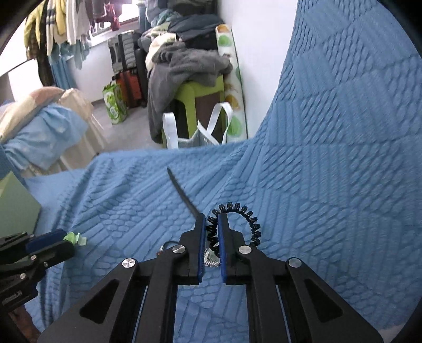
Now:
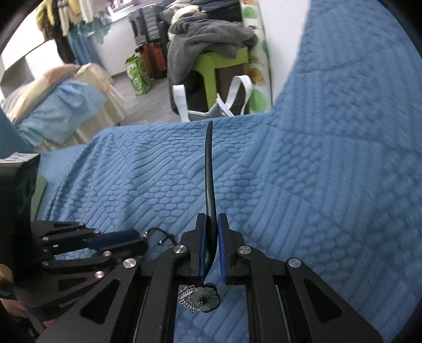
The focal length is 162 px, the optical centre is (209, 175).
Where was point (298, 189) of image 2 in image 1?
[287, 187]
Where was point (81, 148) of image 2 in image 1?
[78, 173]
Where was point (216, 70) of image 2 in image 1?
[195, 98]
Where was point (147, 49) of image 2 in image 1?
[123, 77]
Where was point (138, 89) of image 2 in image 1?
[114, 118]
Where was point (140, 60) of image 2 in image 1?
[116, 88]
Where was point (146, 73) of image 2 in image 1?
[122, 101]
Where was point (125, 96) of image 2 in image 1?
[103, 124]
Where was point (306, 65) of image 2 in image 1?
[285, 95]
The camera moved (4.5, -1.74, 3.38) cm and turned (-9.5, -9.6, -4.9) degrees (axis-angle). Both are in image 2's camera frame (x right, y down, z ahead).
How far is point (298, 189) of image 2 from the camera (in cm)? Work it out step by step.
Same point in image 1: (287, 187)
Lens distortion: too large to triangulate
Estimated depth ≈ 13.4 cm
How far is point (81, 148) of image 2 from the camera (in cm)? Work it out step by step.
Same point in image 1: (78, 173)
Lens distortion: too large to triangulate
Estimated depth ≈ 26.4 cm
